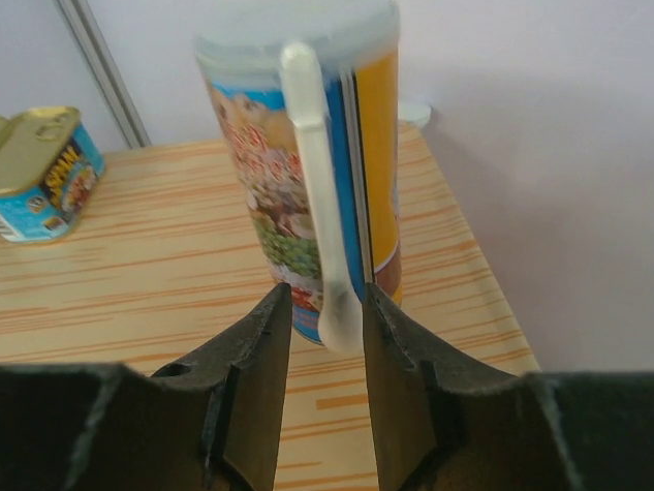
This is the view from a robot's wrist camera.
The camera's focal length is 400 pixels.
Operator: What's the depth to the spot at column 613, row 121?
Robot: 283 millimetres
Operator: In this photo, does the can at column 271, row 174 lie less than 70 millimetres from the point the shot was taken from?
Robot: no
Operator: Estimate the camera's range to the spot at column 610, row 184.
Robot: 311 millimetres
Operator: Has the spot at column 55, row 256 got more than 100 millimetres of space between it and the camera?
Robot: yes
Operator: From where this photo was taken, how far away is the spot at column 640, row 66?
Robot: 256 millimetres
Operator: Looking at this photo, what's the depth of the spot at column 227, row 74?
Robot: 114 millimetres
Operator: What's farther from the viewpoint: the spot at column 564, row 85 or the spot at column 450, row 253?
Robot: the spot at column 564, row 85
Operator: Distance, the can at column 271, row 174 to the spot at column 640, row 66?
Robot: 268 millimetres
